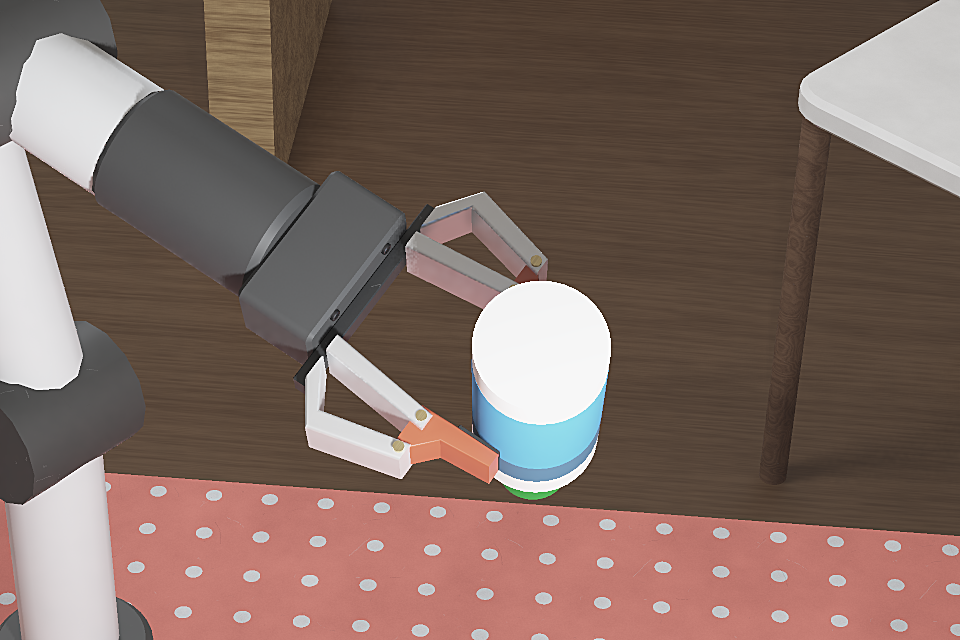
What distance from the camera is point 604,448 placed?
2485 millimetres

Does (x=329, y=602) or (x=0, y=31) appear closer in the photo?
(x=0, y=31)

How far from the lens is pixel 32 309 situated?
3.785 feet

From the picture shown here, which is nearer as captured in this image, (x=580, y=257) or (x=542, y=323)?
(x=542, y=323)

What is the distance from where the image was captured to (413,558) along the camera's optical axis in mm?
1408

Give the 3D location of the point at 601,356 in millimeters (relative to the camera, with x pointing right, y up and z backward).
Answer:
(44, -13, -869)

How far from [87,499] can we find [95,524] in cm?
2.1

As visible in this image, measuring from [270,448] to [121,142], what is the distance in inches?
60.55

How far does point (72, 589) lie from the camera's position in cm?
124.2

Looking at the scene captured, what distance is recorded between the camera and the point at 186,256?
0.96 metres

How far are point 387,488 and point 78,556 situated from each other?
3.940ft

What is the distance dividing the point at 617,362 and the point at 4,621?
1.36 metres

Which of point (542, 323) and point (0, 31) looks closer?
point (542, 323)

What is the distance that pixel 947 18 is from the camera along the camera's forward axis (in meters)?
2.29

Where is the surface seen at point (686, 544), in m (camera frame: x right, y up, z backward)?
(0.122, -0.133, -1.424)

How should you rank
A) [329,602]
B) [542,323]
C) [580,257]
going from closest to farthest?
[542,323]
[329,602]
[580,257]

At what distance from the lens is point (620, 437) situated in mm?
2500

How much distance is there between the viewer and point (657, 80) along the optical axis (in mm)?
3074

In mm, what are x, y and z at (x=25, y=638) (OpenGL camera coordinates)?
(-241, -169, -1276)

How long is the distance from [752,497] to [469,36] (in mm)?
953

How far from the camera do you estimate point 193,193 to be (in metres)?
0.94

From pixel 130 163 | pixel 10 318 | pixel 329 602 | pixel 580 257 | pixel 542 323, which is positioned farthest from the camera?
pixel 580 257
